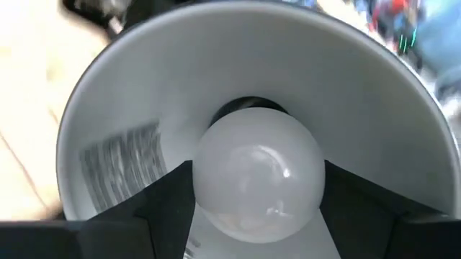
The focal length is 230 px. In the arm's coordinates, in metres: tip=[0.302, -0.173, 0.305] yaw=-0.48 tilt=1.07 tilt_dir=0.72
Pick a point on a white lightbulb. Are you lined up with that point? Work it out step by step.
White lightbulb: pixel (258, 173)
Where the gripper would land if it went straight down: (257, 169)
Offset right in the picture ~ -0.015 m
Offset up in the picture ~ -0.012 m
Picture right, in the arm's axes = (cos(yaw), sin(yaw)) = (cos(-0.48), sin(-0.48)) = (0.887, -0.462)
Picture up, in the arm's axes = (-sin(yaw), cos(yaw)) = (0.462, 0.887)
Move = offset right * picture right + offset up * picture up = -0.015 * (0.887, -0.462) + (-0.012) * (0.462, 0.887) = (-0.019, -0.004) m
Goal = tip + move = (0.302, -0.173) + (-0.019, -0.004) = (0.283, -0.177) m
Distance to move = sqrt((-0.019)**2 + (-0.004)**2) = 0.019 m
Lined up (within 0.02 m)? 0.019 < 0.02, so yes
